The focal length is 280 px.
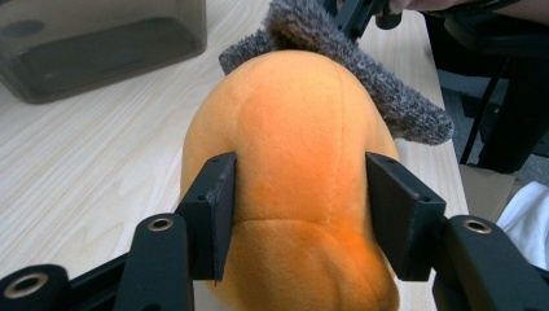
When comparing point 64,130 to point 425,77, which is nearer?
point 64,130

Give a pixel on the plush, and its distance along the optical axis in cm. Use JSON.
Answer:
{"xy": [298, 175], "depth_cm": 8.5}

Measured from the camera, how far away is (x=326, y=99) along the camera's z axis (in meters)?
0.096

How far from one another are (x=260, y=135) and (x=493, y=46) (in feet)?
1.066

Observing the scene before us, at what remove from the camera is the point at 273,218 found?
0.084 meters

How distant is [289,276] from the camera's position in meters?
0.079

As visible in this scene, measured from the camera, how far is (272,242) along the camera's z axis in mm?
82

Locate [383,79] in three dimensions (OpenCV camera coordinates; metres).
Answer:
(0.065, -0.044, 0.164)

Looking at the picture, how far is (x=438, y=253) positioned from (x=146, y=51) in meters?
0.308

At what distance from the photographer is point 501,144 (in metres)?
0.435

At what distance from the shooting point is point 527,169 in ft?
3.537

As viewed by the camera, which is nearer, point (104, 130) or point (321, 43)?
point (321, 43)

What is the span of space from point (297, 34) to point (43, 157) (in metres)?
0.222

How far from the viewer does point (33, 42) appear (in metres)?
0.228

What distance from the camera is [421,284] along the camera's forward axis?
17.2 centimetres

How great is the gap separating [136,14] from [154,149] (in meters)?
0.131

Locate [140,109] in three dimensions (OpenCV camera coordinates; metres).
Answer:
(-0.126, -0.043, 0.265)

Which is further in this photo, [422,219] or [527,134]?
[527,134]

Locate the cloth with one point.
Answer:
(361, 71)
